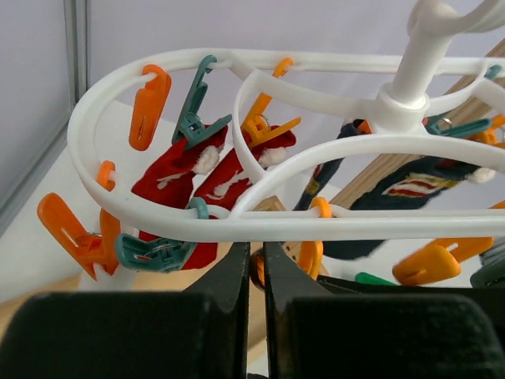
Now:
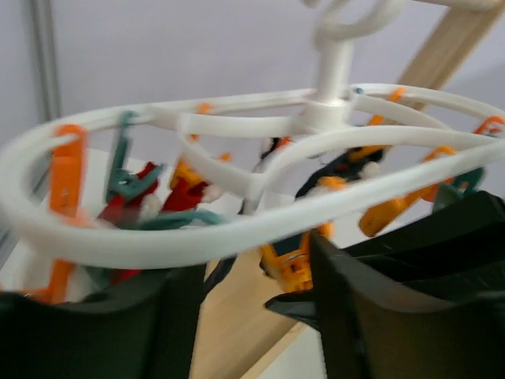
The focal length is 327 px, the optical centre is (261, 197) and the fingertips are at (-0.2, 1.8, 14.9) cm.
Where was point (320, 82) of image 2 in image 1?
[400, 77]
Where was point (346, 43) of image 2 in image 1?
[442, 41]
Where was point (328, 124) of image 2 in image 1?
[396, 125]
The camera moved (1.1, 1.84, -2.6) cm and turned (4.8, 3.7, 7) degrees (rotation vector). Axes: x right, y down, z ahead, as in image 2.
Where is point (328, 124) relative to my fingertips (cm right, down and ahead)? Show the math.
Same point in image 1: (396, 125)
Lens distortion: small
Without the rotation = (396, 125) rotated by (-4.8, -3.7, -7) degrees = (362, 141)
Disparity in x = 362 - 328 = 34 px
Pixels from centre = 362 - 261 = 101 px
Depth = (focal length * move right - pixels from centre * move ahead) / disparity = (327 * 1.1 - 101 * (-2.6)) / 34 = (359.7 - (-262.6)) / 34 = 622.3 / 34 = 18.3 cm
Right of the camera = (x - centre x) * depth / focal length = (328 - 261) * 18.3 / 327 = 3.7 cm
Down from the camera = (y - centre y) * depth / focal length = (124 - 197) * 18.3 / 327 = -4.1 cm
Offset = (right, down, depth) - fingertips = (3.7, -4.1, 18.3) - (-0.2, 1.8, 14.9) = (3.9, -5.9, 3.4) cm
Between the fingers? no
